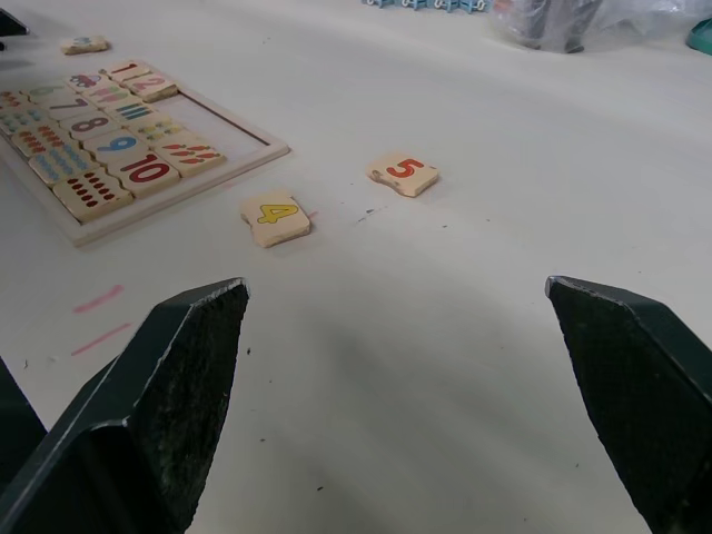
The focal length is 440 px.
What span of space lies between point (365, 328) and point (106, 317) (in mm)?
102

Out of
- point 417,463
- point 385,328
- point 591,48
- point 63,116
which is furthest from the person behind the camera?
point 591,48

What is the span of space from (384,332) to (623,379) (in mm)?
99

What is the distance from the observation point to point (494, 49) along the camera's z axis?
1.330 feet

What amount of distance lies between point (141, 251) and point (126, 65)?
232 mm

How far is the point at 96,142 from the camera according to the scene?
0.26m

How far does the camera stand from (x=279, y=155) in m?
0.26

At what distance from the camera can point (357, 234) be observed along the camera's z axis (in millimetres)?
209

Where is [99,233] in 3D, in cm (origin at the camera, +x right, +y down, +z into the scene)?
(-12.2, -1.5, 20.4)

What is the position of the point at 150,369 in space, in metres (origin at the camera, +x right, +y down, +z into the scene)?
(-0.029, 0.015, 0.061)

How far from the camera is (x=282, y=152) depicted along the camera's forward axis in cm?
25.9

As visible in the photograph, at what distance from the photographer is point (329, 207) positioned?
0.22 metres

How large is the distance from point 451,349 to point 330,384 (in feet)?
0.15

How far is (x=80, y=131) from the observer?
268 millimetres

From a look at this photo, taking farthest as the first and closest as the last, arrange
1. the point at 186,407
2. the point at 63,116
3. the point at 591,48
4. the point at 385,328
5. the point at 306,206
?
the point at 591,48
the point at 63,116
the point at 306,206
the point at 385,328
the point at 186,407

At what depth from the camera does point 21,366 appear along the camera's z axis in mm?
152

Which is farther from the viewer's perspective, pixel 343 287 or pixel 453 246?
pixel 453 246

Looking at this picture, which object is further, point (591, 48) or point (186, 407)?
point (591, 48)

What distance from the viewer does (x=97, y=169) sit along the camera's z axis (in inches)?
9.36

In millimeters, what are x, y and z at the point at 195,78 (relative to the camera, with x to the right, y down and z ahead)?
(-125, -146, 335)

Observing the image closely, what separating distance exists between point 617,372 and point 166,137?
0.27 m

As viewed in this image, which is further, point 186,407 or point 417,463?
point 417,463

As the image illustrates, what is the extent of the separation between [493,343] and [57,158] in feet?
0.84
